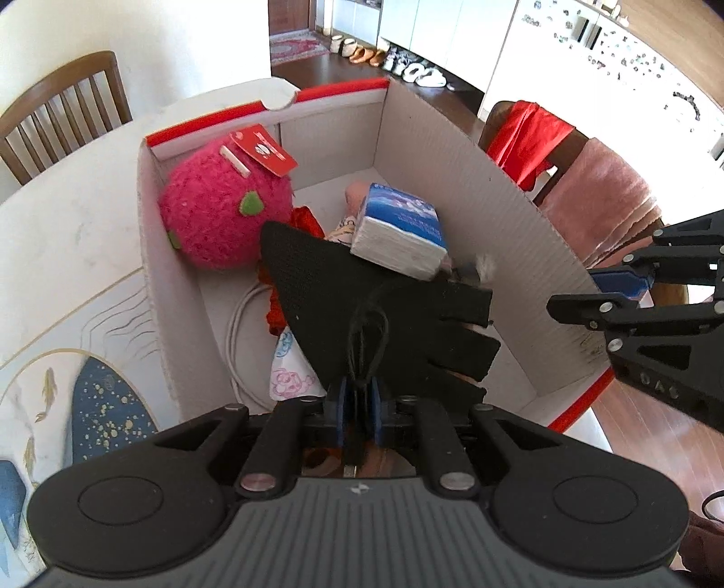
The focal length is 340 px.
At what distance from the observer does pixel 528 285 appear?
21.7 centimetres

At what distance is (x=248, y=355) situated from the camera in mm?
233

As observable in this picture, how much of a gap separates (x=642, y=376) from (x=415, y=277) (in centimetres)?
13.3

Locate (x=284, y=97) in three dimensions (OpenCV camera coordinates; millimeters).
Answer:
(-102, -283, 401)

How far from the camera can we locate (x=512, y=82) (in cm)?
141.1

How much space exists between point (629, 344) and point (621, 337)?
1.0 cm

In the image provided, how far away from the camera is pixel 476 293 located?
189 millimetres

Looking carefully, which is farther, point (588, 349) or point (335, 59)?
point (335, 59)

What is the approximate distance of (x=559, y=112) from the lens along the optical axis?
129.5 centimetres

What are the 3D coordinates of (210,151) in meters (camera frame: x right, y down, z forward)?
(-0.092, -0.093, 0.182)

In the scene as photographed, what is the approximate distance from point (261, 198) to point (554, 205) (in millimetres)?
463

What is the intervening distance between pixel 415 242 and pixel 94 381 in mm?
266

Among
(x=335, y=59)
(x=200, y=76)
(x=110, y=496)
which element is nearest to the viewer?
(x=110, y=496)

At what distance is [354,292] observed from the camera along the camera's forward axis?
187 mm

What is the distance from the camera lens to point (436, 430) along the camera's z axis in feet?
0.26

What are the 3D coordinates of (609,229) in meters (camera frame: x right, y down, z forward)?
(0.380, -0.110, 0.401)

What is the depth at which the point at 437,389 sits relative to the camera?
6.95 inches

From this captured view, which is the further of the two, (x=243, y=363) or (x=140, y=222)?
(x=243, y=363)

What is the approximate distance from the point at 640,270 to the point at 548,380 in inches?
4.64

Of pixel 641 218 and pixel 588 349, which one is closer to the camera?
pixel 588 349

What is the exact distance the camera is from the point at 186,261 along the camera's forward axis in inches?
9.06

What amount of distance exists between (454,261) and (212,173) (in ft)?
0.67

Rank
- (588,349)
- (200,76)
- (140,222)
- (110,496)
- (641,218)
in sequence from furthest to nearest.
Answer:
(200,76) > (641,218) > (588,349) > (140,222) > (110,496)
